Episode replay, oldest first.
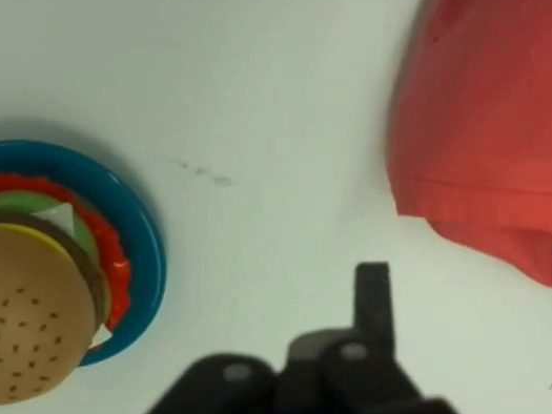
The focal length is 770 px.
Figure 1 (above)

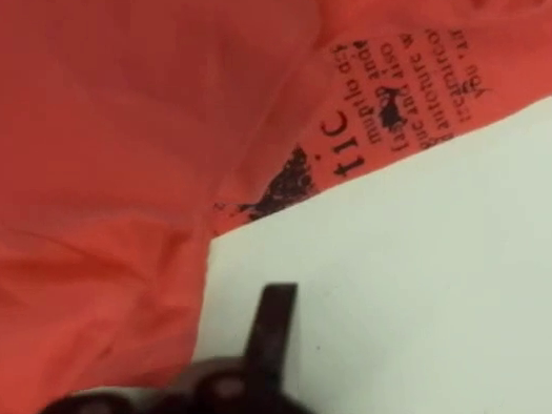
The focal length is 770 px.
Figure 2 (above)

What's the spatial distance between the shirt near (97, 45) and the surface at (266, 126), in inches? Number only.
2.5
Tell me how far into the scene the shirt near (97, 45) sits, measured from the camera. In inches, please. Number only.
10.7
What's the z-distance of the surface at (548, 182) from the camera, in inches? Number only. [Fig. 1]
8.8
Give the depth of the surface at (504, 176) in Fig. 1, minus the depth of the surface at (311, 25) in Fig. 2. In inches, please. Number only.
-1.5
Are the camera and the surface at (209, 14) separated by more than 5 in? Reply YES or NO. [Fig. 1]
YES.
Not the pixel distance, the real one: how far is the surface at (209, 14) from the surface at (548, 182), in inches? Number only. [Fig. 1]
5.2
